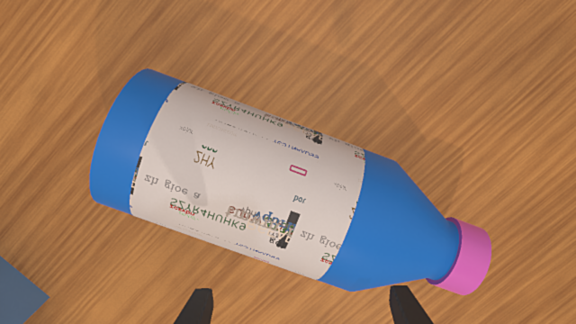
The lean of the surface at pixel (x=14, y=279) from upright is 0°.
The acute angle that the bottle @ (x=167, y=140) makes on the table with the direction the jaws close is 22°.
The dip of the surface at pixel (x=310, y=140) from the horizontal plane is 69°.
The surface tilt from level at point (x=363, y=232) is 12°.
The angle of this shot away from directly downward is 15°.
